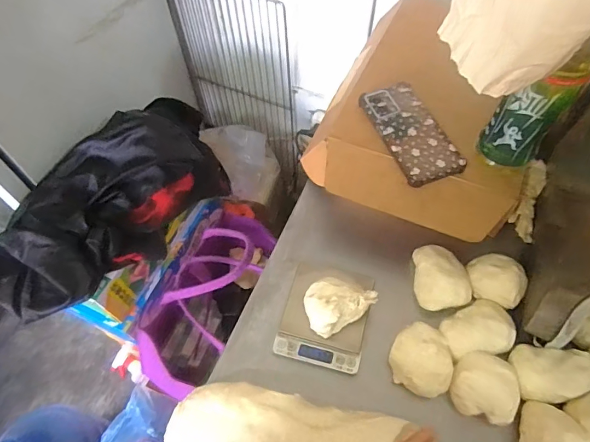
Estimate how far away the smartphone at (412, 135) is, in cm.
57.7
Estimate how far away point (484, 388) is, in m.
0.457
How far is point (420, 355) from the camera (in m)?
0.476
